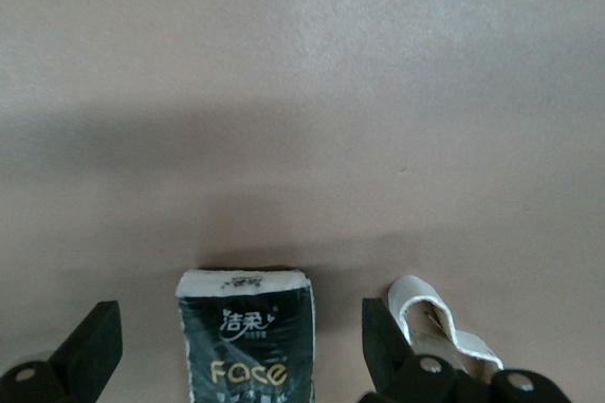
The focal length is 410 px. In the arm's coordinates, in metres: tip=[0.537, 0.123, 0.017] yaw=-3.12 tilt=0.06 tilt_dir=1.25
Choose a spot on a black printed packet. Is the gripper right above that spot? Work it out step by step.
Black printed packet: at (245, 347)
Going straight down, the gripper lands at: (242, 307)
Gap right in the image ≈ 0.002 m
Gap up in the image ≈ -0.011 m
Image right, in the arm's axes = (cos(yaw), sin(yaw)) = (cos(-3.12), sin(-3.12)) = (-1.000, -0.022)
Image up, in the arm's axes = (-sin(yaw), cos(yaw)) = (0.022, -1.000)
Move = gap right × image right + gap up × image up = 0.002 × (-1.000, -0.022) + (-0.011) × (0.022, -1.000) = (-0.002, 0.011) m
New position = tip + move = (0.537, 0.123) + (-0.002, 0.011) = (0.535, 0.134) m
Distance to move = √((-0.002)² + 0.011²) = 0.011 m
Lined up (within 0.02 m)? 0.011 < 0.02, so yes
